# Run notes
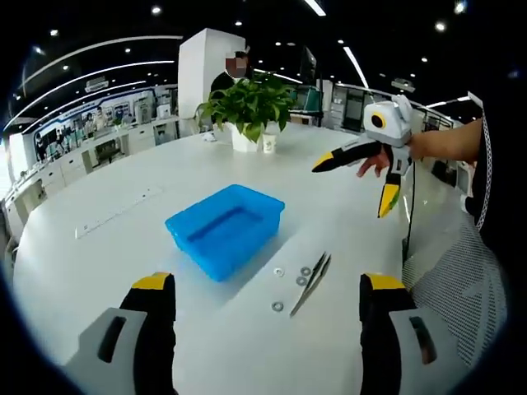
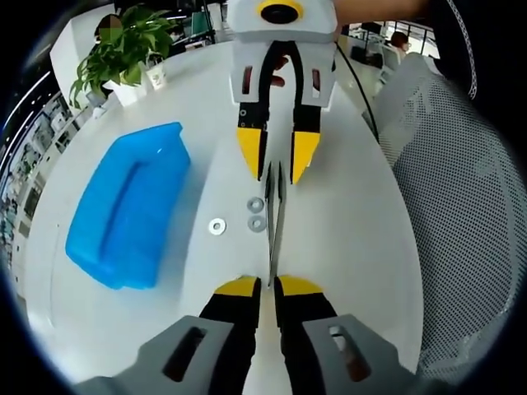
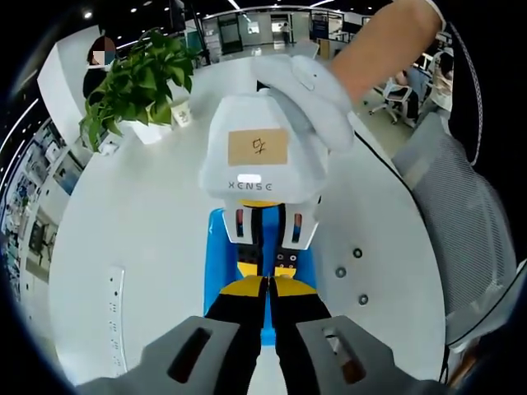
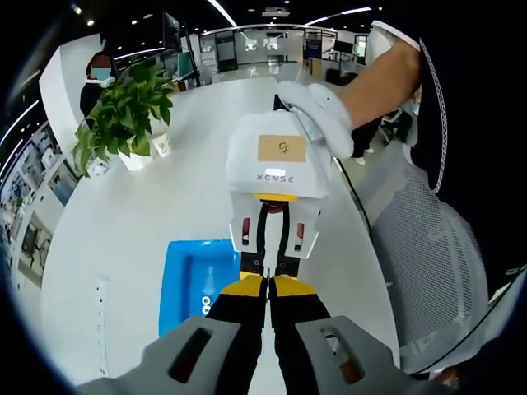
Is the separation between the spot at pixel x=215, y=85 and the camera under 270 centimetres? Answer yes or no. Yes
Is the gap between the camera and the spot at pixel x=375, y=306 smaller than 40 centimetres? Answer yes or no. Yes
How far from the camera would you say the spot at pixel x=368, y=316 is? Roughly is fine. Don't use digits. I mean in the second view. Ten centimetres
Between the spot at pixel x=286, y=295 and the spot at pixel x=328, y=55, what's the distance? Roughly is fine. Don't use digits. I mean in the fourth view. Five hundred eighty-eight centimetres
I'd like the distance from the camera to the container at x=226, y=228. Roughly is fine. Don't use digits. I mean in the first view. Thirty-one centimetres
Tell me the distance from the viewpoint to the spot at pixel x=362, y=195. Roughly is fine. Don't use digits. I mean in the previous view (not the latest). Twenty-seven centimetres
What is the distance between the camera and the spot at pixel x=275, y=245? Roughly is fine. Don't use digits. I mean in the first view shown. Twenty-eight centimetres
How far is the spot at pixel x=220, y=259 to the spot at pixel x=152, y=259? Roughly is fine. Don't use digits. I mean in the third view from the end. Six centimetres
